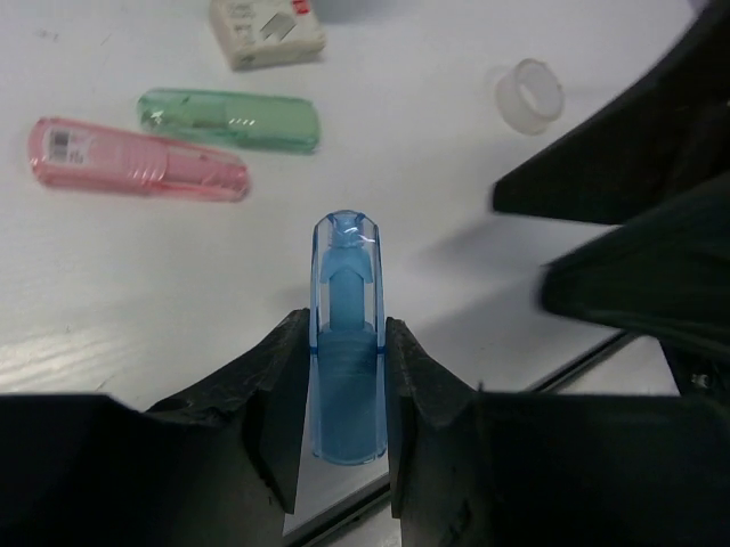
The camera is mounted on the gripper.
What depth does the camera see the spot at (30, 499) at?
3.0 centimetres

which of the spot at (711, 72) and the spot at (538, 239) does the camera see from farther away
the spot at (538, 239)

How far does the spot at (15, 231) lie from the point of view of this shot?
17.0 centimetres

Less than 9 centimetres between the lens and the spot at (168, 174)?
no

What depth does the camera see the spot at (172, 129) at?
20.1 centimetres

How far is the spot at (153, 318) from me, looking through this camera?
18.5 centimetres

